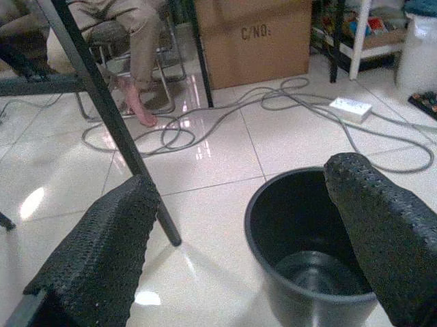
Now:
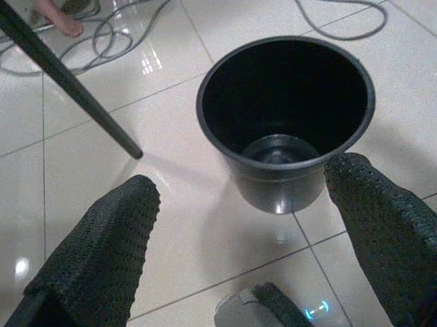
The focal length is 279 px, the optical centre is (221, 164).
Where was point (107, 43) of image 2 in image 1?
[173, 137]
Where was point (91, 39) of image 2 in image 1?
[161, 131]
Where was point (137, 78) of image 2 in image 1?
[191, 170]
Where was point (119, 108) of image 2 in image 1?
[170, 194]
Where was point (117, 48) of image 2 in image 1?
[180, 142]
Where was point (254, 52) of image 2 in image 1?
[303, 176]
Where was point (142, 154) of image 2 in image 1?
[180, 242]
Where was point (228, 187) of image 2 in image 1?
[258, 297]
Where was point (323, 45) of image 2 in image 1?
hidden
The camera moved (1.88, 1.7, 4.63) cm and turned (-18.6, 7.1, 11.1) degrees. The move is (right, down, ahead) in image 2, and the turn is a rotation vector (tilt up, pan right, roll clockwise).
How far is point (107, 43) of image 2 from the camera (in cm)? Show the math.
In image 1: (173, 137)
Lens distortion: small
With the camera's turn undone = (173, 137) rotated by (18.6, -7.1, -11.1) degrees = (116, 52)
Parallax in x = 116 − 107 = 9 px, too small to triangulate
Estimated depth ≈ 97.7 cm
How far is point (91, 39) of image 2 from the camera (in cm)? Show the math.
In image 1: (161, 131)
Lens distortion: small
With the camera's turn undone = (161, 131) rotated by (18.6, -7.1, -11.1) degrees = (100, 47)
Parallax in x = 100 − 91 = 9 px, too small to triangulate
Estimated depth ≈ 100.5 cm
